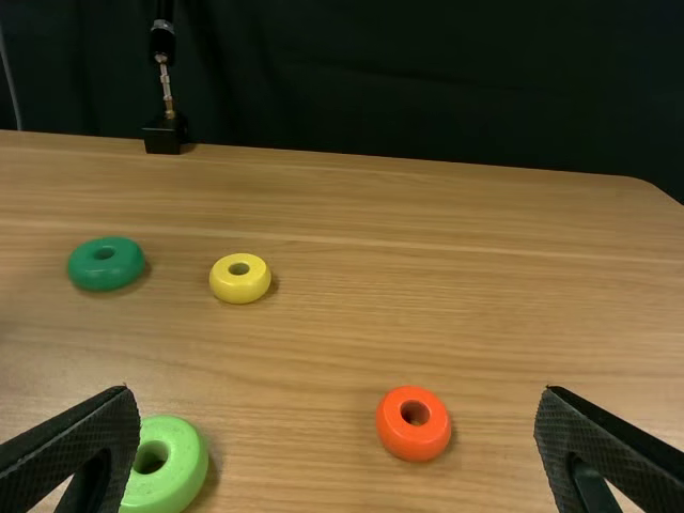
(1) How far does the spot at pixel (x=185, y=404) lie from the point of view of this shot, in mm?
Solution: Around 255 millimeters.
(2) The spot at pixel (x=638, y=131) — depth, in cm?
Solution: Roughly 63.5 centimeters.
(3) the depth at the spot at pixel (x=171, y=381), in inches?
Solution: Somewhere near 10.5 inches.
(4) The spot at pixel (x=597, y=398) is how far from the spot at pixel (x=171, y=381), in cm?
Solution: Best guess: 28.6 centimeters.
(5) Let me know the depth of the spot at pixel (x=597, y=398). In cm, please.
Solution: Approximately 28.0 centimeters.
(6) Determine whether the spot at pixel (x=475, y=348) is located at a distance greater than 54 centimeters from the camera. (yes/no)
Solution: No
